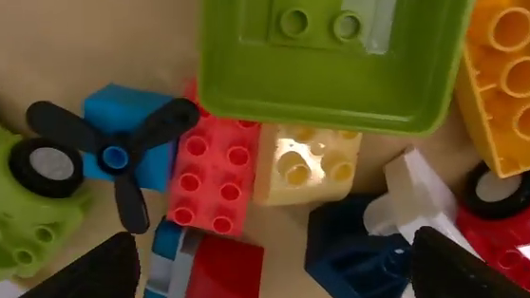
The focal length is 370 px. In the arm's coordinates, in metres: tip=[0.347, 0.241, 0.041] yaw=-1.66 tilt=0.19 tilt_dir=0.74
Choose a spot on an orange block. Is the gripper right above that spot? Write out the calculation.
Orange block: at (513, 78)
Going straight down, the gripper lands at: (289, 179)
Offset right in the image ≈ 0.073 m
Offset up in the image ≈ 0.035 m
Image right, in the arm's axes = (cos(yaw), sin(yaw)) = (cos(-1.66), sin(-1.66)) = (-0.089, -0.996)
Image up, in the arm's axes = (-sin(yaw), cos(yaw)) = (0.996, -0.089)
Move = offset right * image right + offset up * image up = 0.073 * (-0.089, -0.996) + 0.035 * (0.996, -0.089) = (0.028, -0.076) m
Target = tip + move = (0.347, 0.241) + (0.028, -0.076) = (0.375, 0.165) m
Length of the move = sqrt(0.028^2 + (-0.076)^2) = 0.081 m
Lined up (within 0.02 m)? 0.081 >= 0.02, so no
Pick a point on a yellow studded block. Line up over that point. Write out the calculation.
Yellow studded block: at (306, 164)
Going straight down, the gripper lands at: (289, 179)
Offset right in the image ≈ 0.006 m
Offset up in the image ≈ 0.005 m
Image right, in the arm's axes = (cos(yaw), sin(yaw)) = (cos(-1.66), sin(-1.66)) = (-0.089, -0.996)
Image up, in the arm's axes = (-sin(yaw), cos(yaw)) = (0.996, -0.089)
Move = offset right * image right + offset up * image up = 0.006 * (-0.089, -0.996) + 0.005 * (0.996, -0.089) = (0.004, -0.006) m
Target = tip + move = (0.347, 0.241) + (0.004, -0.006) = (0.351, 0.235) m
Length of the move = sqrt(0.004^2 + (-0.006)^2) = 0.007 m
Already lined up (within 0.02 m)? 0.007 < 0.02, so yes
